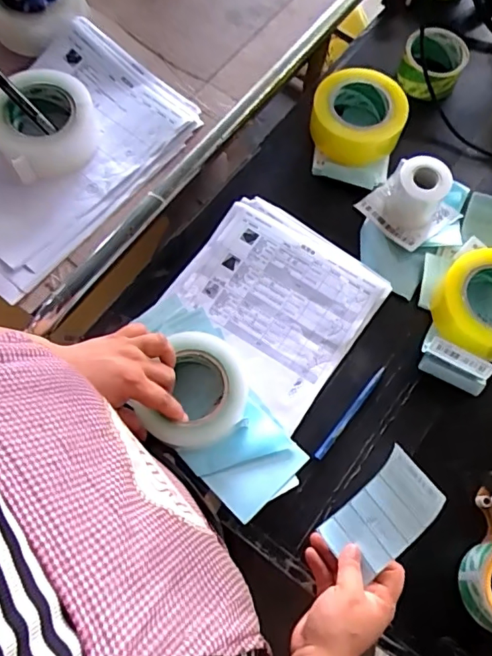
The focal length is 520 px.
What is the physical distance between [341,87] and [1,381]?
60.0 centimetres

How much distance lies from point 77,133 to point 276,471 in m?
0.465

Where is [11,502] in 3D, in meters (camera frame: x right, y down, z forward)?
(-0.119, 0.089, 0.261)

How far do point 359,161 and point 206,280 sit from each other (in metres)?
0.274

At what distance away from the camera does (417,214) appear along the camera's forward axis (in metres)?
0.660

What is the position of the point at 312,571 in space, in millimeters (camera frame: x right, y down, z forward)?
(67, 248, 517)

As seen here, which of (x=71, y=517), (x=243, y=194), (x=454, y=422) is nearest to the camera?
(x=71, y=517)

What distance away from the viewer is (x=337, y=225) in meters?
0.683

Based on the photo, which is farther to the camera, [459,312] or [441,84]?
[441,84]

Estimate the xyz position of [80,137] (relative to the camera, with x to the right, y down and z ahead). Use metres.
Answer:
(-0.200, -0.231, 0.640)

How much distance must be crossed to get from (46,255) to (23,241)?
35 mm

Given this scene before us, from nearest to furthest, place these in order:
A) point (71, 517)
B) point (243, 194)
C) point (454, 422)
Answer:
point (71, 517)
point (454, 422)
point (243, 194)

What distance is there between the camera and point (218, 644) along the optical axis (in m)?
0.286

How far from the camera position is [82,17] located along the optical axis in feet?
2.211

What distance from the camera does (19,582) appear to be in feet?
0.765

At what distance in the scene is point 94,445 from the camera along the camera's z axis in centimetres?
33.3

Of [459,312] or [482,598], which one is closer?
[482,598]

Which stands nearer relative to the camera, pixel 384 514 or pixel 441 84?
pixel 384 514

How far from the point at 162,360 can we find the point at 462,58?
1.989 ft

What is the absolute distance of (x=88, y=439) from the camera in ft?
1.097

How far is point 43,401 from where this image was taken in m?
0.331

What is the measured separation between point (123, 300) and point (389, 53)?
56.8 cm

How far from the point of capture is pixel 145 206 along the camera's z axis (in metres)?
0.605
